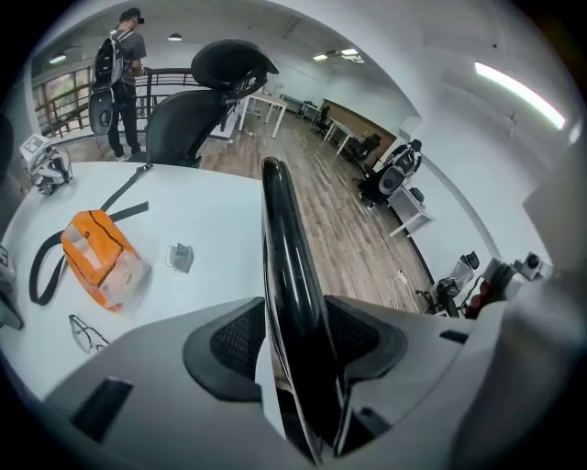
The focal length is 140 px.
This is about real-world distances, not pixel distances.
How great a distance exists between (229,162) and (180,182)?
165.5 centimetres

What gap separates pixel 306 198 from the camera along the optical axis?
180.5 centimetres

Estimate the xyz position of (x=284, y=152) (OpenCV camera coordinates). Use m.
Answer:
(-0.160, -1.468, 2.401)

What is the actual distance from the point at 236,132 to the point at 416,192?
137.59 inches

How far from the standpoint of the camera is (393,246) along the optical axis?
2.099 metres

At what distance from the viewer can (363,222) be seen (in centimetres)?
210.0

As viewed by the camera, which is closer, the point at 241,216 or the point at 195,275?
the point at 195,275

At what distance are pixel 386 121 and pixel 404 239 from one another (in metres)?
3.270

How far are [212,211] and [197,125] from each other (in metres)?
0.454

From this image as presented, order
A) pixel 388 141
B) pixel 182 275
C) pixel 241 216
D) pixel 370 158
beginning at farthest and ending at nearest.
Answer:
1. pixel 370 158
2. pixel 388 141
3. pixel 241 216
4. pixel 182 275

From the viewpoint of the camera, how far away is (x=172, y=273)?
0.174 m

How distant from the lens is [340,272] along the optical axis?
1.334m

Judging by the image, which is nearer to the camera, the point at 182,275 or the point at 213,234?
the point at 182,275

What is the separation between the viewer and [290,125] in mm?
3985

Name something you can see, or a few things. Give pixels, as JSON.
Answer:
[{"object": "black office chair", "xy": [198, 110]}]

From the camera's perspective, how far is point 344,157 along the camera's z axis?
13.159 ft

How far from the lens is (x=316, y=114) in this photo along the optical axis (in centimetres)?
540.3

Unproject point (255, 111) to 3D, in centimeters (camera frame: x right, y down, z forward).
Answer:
(-124.2, -391.8, 362.0)
